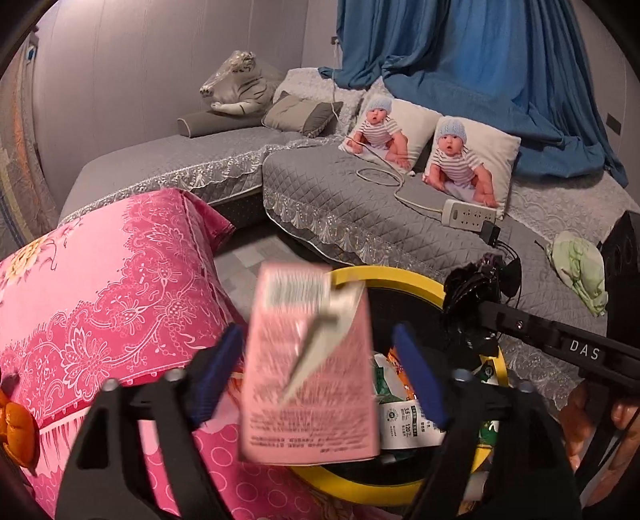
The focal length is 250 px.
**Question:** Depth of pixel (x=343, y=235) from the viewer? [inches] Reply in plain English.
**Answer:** Pixel (x=343, y=235) sits 32.2 inches from the camera.

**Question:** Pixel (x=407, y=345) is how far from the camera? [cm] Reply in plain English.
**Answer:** The distance between the lens and pixel (x=407, y=345) is 9.8 centimeters.

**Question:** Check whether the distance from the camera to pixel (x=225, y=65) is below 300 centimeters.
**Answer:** Yes.

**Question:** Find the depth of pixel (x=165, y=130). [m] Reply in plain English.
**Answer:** The distance between the lens and pixel (x=165, y=130) is 1.338 meters.

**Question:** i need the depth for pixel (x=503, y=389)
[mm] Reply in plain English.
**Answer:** Measured from the camera, pixel (x=503, y=389) is 63 millimeters away.

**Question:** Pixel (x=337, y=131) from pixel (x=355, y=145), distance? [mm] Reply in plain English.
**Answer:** The 3D distance between pixel (x=337, y=131) and pixel (x=355, y=145) comes to 371 millimeters.

